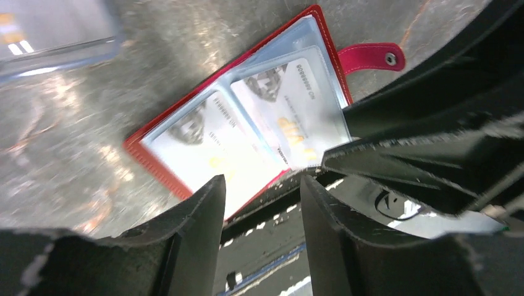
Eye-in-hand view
> quick one: in the image, would the red cover @ (355,63) go down or up to get to the card holder @ (251,129)?
Options: up | down
down
> vertically in the picture, does the white credit card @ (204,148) go down or up to reach the red cover @ (355,63)?
Options: up | down
up
> Based on the image, should the gripper go right or left to steer clear of the red cover @ (355,63)?
Options: right | left
left
> Horizontally in the frame, is the white credit card to the right or left of the hand?
Options: left | right
left
> If the card holder @ (251,129) were picked up and set down at the red cover @ (355,63), which way would it have moved across the image: left or right?
Options: left | right
right
